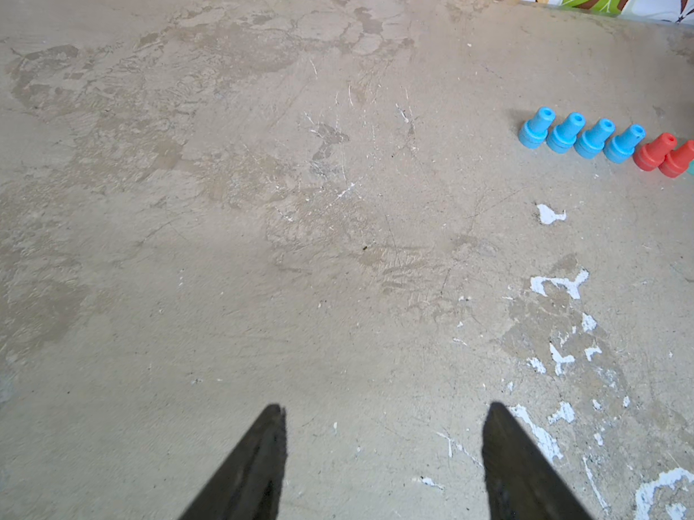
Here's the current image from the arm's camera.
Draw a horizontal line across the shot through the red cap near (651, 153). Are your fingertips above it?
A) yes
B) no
B

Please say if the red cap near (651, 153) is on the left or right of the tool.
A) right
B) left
A

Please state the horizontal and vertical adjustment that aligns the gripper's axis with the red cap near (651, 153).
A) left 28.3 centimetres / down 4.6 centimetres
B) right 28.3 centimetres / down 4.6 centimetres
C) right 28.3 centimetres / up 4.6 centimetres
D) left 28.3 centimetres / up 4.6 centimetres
B

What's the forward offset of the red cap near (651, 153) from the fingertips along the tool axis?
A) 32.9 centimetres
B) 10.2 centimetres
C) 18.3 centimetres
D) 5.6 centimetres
A

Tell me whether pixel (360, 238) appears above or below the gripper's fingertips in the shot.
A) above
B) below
A

